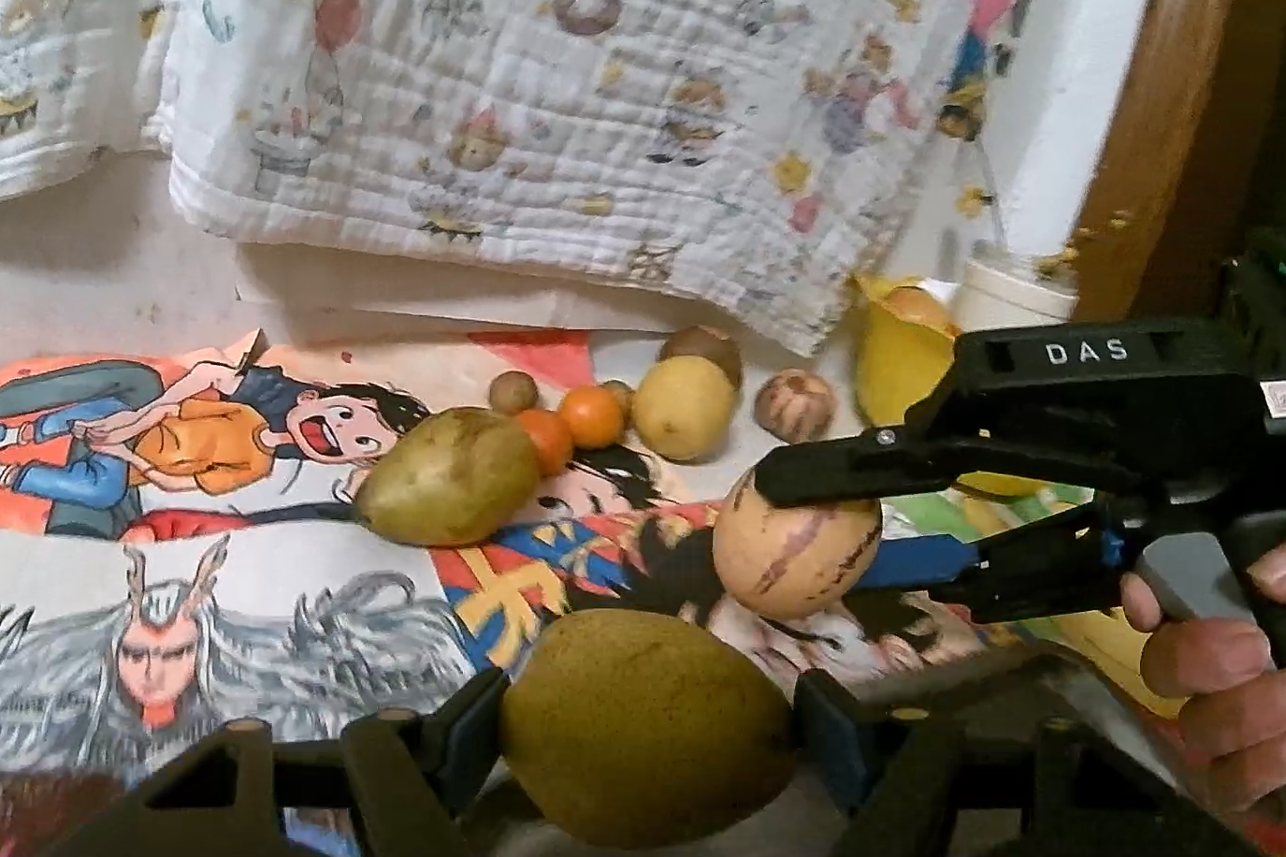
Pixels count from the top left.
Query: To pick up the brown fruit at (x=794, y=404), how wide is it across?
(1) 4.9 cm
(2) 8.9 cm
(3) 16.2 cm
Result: 1
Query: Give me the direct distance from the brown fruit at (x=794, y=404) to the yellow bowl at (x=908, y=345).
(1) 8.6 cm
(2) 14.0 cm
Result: 1
